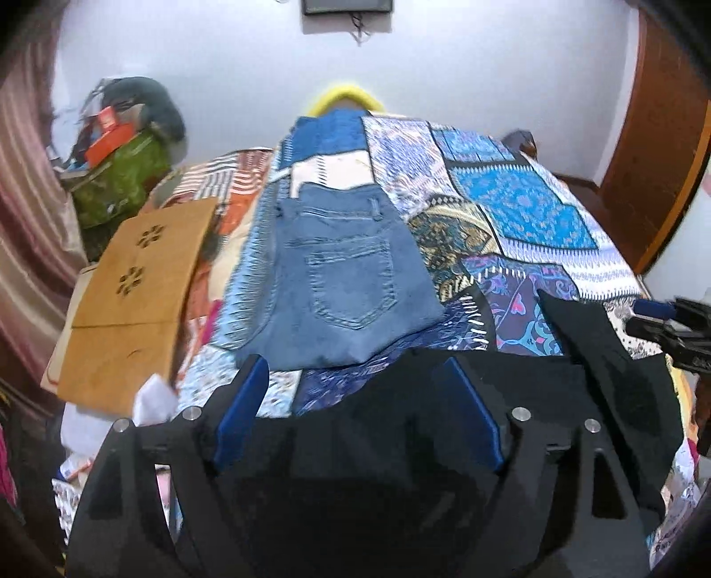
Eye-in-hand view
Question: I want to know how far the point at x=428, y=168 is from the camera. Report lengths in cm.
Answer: about 51.5 centimetres

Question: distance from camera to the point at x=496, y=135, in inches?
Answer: about 51.5 inches

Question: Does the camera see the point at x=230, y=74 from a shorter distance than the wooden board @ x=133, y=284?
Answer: no

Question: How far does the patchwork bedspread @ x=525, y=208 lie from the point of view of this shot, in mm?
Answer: about 426 millimetres

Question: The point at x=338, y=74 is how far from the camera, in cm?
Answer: about 101.0 centimetres

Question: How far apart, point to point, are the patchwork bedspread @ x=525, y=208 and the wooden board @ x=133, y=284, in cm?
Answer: about 76.4 centimetres

